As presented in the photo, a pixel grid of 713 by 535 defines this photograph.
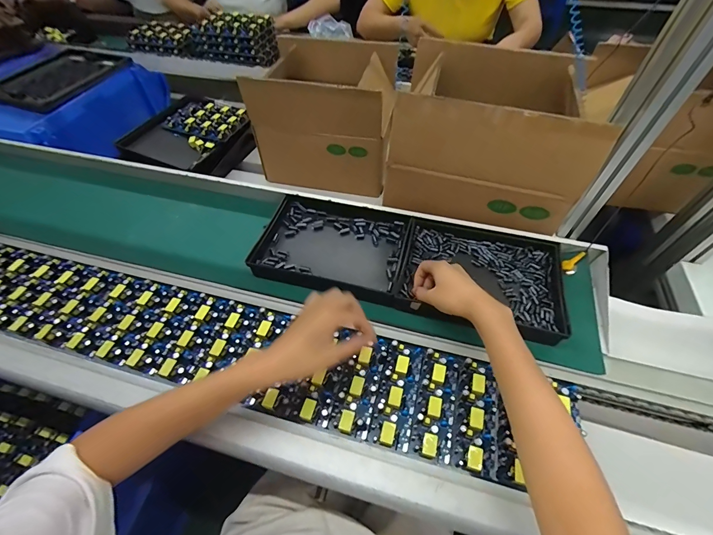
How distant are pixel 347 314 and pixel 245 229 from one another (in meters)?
0.437

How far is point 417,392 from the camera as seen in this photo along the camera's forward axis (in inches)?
16.27

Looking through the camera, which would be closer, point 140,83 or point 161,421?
point 161,421

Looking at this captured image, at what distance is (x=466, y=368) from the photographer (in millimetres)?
426

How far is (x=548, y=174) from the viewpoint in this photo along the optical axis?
463mm

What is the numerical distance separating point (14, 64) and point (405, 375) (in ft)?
4.768

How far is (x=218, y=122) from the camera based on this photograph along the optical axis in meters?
0.852

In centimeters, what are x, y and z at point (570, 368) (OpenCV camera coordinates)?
(27.8, 13.2, 42.5)

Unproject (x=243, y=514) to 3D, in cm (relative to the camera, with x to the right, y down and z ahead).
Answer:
(-16.3, 35.6, 47.3)

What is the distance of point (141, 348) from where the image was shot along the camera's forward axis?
44.1 cm

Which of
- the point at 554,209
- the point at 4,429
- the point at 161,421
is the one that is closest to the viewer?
the point at 161,421

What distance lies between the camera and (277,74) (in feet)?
2.496

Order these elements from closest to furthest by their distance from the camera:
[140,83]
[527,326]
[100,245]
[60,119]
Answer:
[527,326] → [100,245] → [60,119] → [140,83]

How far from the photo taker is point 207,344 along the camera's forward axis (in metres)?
0.456

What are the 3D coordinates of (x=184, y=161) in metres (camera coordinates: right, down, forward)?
(-0.405, -0.248, 0.771)

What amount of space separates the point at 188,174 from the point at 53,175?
33.4cm

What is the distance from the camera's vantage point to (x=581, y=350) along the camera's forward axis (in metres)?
0.437

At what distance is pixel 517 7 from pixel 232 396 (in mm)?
1330

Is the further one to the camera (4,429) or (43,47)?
(43,47)

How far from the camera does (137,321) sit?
471 mm

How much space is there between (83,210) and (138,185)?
0.694 ft

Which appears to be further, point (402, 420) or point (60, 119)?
point (60, 119)

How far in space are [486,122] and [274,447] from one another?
0.488 meters
